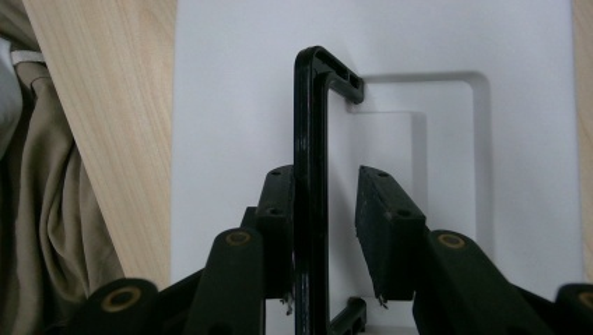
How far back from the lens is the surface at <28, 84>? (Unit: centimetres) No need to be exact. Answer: 27 cm
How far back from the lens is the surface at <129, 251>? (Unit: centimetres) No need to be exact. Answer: 17 cm
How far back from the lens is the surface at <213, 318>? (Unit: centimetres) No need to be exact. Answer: 5 cm
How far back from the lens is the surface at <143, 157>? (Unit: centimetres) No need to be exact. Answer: 17 cm
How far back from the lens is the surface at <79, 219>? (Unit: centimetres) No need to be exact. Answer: 26 cm
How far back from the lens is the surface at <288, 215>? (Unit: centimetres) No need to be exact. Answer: 7 cm
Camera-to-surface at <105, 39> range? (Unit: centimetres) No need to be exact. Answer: 18 cm
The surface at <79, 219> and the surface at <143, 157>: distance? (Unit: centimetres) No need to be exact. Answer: 14 cm
